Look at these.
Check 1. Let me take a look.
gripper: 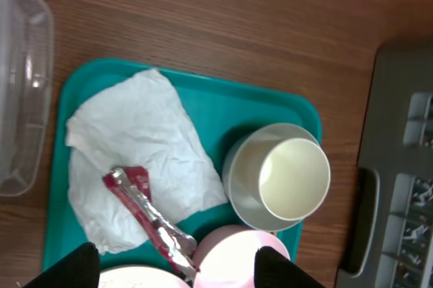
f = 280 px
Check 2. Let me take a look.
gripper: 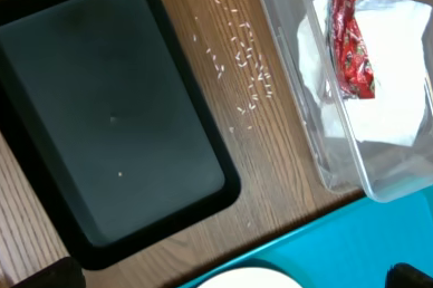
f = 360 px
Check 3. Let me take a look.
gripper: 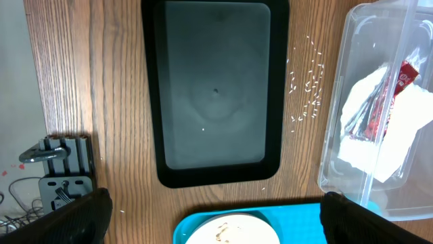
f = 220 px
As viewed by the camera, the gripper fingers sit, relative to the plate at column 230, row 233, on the left.
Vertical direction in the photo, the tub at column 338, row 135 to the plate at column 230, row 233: down.
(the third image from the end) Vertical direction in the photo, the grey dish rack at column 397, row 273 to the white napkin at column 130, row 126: up.
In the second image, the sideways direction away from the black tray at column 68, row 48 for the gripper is right.
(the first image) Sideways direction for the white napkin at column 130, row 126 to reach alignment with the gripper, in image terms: right.
